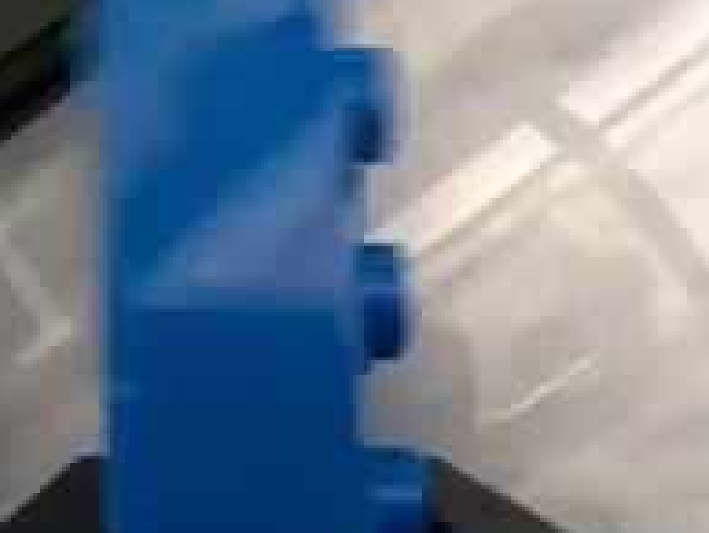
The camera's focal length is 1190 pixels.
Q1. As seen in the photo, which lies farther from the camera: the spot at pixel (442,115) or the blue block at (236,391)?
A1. the spot at pixel (442,115)

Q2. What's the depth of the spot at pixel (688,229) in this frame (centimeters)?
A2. approx. 12.7 cm

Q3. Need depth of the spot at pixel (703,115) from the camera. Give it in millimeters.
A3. approx. 129 mm

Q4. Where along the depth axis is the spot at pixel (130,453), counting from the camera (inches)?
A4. approx. 3.3 in

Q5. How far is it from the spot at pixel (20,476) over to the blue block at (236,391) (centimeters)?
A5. approx. 4.3 cm

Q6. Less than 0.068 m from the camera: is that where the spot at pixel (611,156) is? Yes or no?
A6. no

